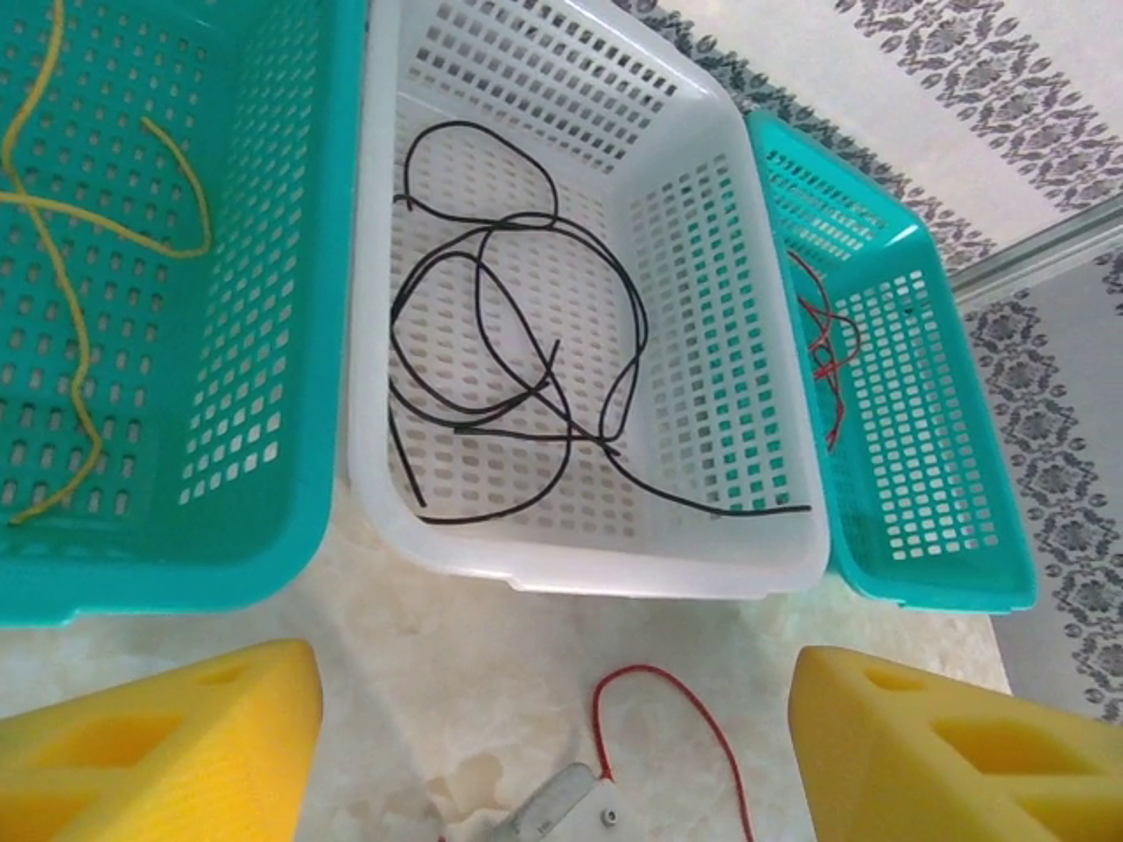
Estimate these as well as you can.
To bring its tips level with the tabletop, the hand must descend 23.2cm.
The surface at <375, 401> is 10.0cm above the tabletop.
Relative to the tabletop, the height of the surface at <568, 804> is 9.8cm.
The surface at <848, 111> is 10.4cm above the tabletop.
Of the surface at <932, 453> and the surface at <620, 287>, the surface at <620, 287> is lower.
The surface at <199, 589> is 10.4cm above the tabletop.
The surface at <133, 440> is 0.0cm above the tabletop.
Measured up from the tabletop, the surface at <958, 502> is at 6.9cm.
